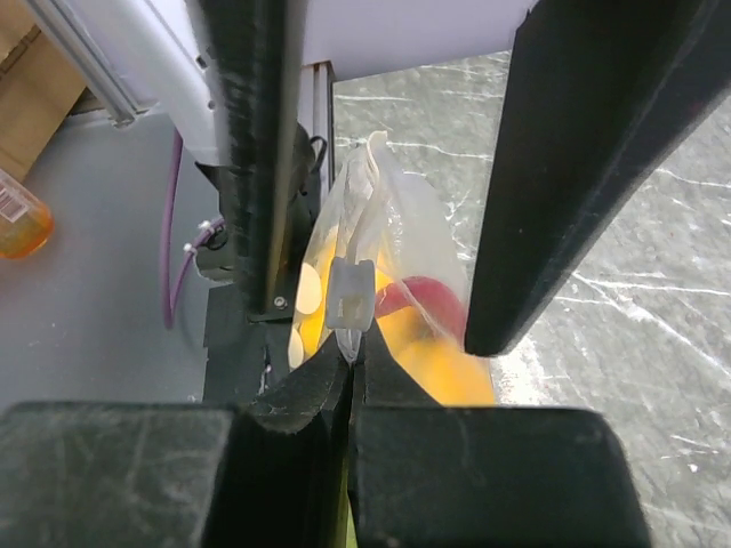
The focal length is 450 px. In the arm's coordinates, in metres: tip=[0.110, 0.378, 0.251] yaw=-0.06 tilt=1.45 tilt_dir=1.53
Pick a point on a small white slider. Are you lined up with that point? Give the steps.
Small white slider: pixel (348, 299)
Where the gripper would land if lowered straight down: (420, 461)
Error right in the picture ≈ 0.008 m (measured in the arm's xy plane; from this camera angle, the point appears left of the landing spot)
Error up in the picture ≈ -0.018 m (measured in the arm's xy plane; from this camera angle, the point appears above the landing spot)
Picture right, in the arm's axes = (cos(yaw), sin(yaw)) = (cos(-0.06), sin(-0.06)) = (0.998, -0.060)
Picture up, in the arm's axes = (-sin(yaw), cos(yaw)) = (0.060, 0.998)
Move = error right · picture right + error up · picture up = 0.008 · (0.998, -0.060) + (-0.018) · (0.060, 0.998) = (0.007, -0.018) m
New position = tip + move = (0.110, 0.378) + (0.007, -0.018) = (0.117, 0.360) m
Length of the move = √(0.007² + (-0.018)²) = 0.019 m
Lined up (within 0.02 m)? 0.019 < 0.02, so yes
